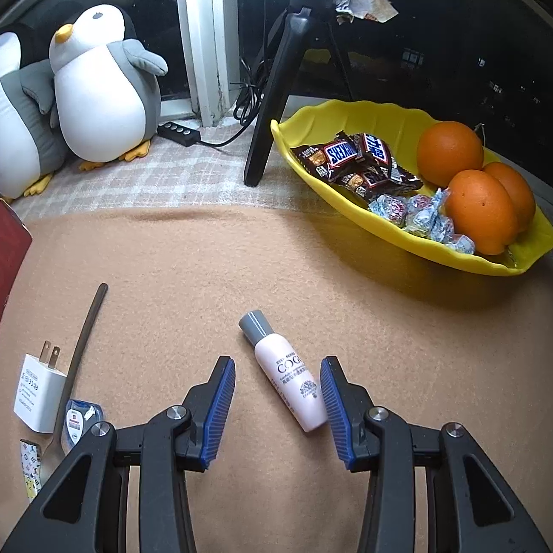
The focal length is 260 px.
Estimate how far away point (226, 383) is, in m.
0.103
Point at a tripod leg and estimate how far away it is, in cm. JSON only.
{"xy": [267, 106], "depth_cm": 16.7}
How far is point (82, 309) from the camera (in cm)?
15.9
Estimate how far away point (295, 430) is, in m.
0.132
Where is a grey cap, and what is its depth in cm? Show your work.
Pixel: (257, 327)
Edge pixels: (247, 313), (262, 337)
Size in the image = sqrt((262 - 247)**2 + (337 - 313)**2) = 28 px
Real size ~ 1.6 cm
Depth = focal length * real size / size in the image = 260 * 1.6 / 28 = 14.9 cm
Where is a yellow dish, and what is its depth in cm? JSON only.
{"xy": [361, 115], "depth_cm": 21.5}
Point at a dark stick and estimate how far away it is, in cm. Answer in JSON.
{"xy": [84, 340], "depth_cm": 14.7}
